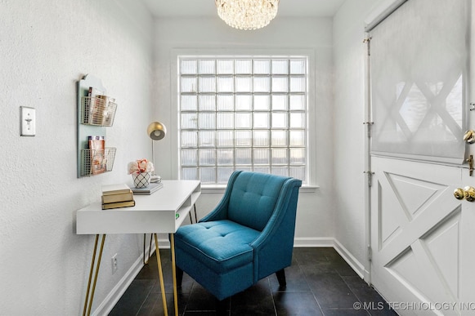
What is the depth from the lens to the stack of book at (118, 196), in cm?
141.1
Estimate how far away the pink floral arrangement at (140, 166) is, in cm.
183.7
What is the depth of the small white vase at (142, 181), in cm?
179.6
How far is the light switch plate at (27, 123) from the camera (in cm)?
111.6
